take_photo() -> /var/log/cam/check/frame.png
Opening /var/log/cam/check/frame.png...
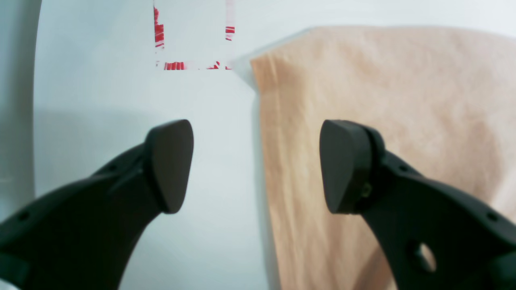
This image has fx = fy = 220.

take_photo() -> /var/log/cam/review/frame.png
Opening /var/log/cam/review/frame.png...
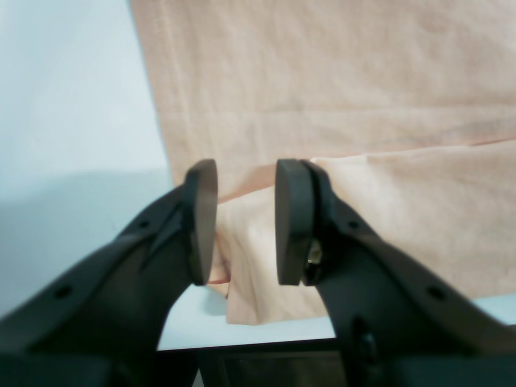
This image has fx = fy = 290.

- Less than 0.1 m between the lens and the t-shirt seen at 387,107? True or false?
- false
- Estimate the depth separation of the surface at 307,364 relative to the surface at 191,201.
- 0.460 m
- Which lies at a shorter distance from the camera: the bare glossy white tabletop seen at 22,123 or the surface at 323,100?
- the surface at 323,100
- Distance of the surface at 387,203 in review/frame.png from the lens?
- 0.167 m
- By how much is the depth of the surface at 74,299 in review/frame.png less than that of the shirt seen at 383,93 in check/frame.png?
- 0.151 m
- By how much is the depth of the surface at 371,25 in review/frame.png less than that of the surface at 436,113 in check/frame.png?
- 0.058 m
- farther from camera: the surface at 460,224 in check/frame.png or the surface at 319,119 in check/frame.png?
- the surface at 319,119 in check/frame.png
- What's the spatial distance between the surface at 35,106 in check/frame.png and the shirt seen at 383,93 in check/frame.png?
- 0.381 m
